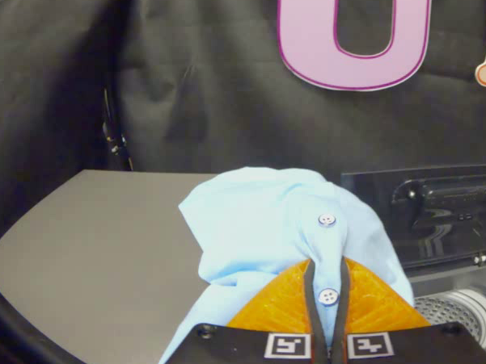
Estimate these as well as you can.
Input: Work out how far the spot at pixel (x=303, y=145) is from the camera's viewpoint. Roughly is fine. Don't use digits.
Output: Twenty inches
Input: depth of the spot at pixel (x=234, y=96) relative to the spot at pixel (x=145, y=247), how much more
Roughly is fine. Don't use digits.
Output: Seven inches
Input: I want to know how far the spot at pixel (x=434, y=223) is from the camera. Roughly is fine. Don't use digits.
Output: Twelve inches
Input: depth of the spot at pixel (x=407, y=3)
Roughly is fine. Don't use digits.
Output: Eleven inches
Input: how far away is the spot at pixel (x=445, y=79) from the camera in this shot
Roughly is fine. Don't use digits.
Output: Fourteen inches
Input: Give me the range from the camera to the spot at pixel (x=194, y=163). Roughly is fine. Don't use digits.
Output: Twenty-four inches
